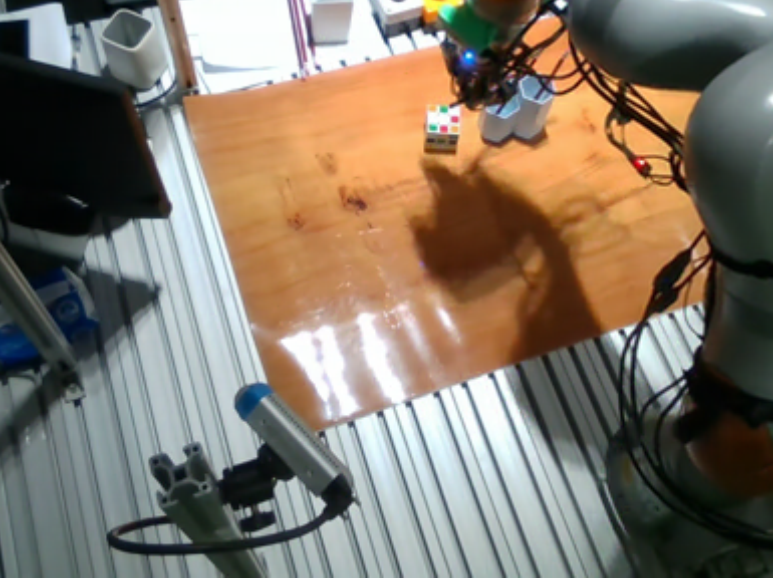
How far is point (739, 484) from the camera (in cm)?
95.6
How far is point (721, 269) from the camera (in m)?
0.90
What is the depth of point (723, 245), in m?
0.84
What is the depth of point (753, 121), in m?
0.75
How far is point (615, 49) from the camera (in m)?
0.89
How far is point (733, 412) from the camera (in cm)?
93.1
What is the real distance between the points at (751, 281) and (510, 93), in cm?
51.7
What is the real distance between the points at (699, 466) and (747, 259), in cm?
26.7
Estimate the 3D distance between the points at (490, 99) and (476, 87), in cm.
2.6
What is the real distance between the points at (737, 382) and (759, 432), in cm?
5.6
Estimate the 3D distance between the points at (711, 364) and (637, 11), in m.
0.37
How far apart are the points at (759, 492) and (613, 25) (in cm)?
51.1
